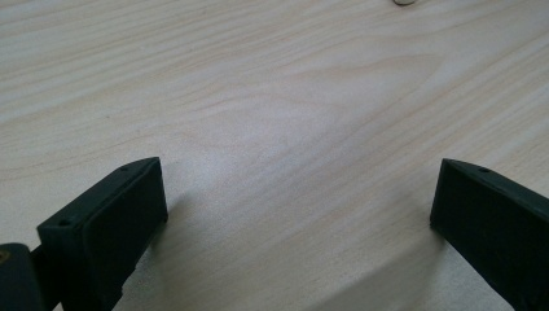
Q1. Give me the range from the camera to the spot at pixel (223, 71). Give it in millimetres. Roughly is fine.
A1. Roughly 129mm

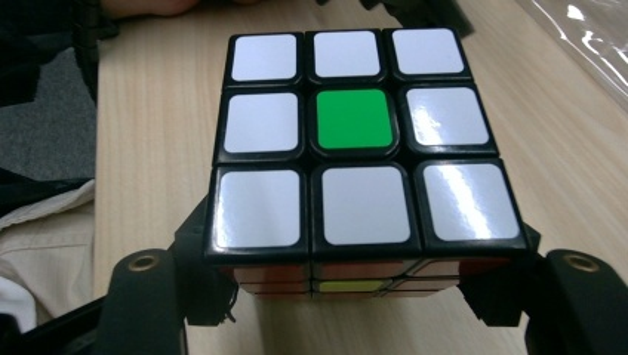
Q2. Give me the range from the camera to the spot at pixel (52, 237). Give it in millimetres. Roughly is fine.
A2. Roughly 183mm

